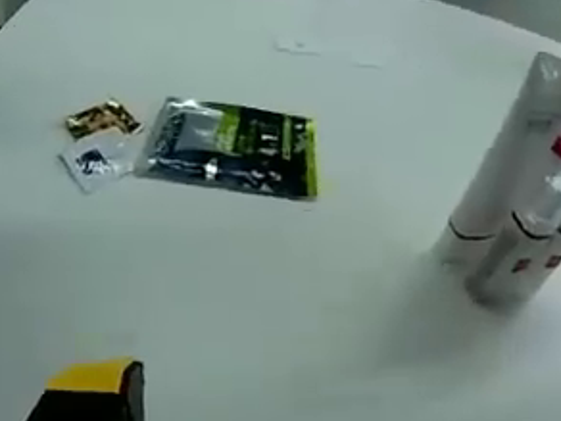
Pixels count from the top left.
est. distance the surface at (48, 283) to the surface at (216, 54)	0.373 m
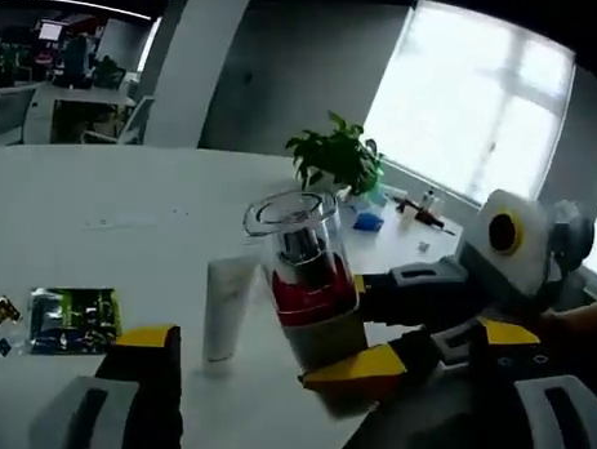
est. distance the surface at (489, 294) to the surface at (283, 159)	1.563 m
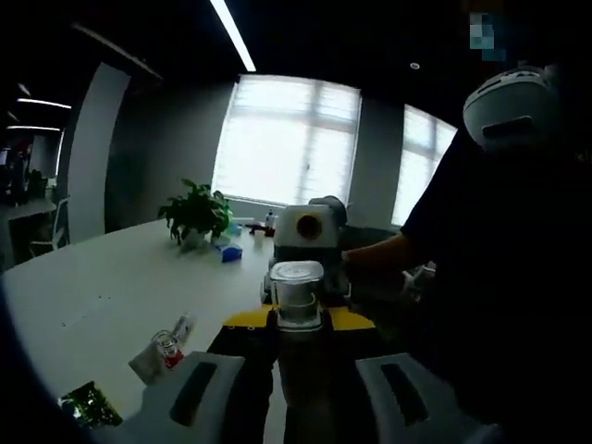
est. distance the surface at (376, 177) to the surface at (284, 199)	1.272 m
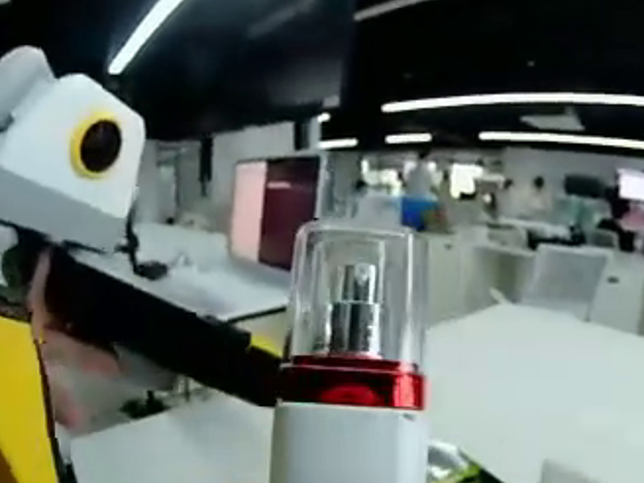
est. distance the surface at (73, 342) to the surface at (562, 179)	5.996 m
